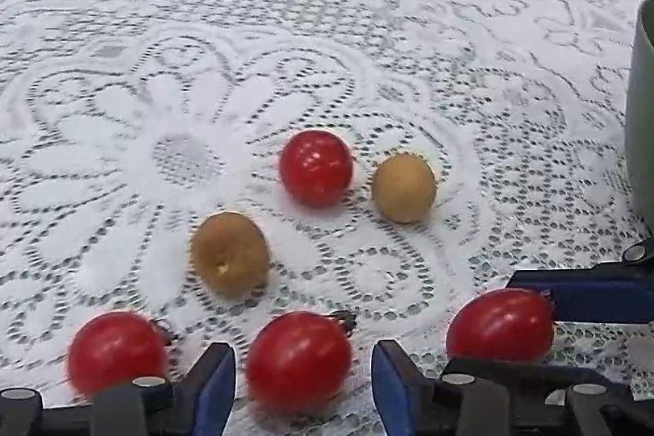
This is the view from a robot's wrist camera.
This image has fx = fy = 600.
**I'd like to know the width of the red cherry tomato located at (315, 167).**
0.03 m

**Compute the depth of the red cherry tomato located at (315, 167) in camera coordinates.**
0.23 m

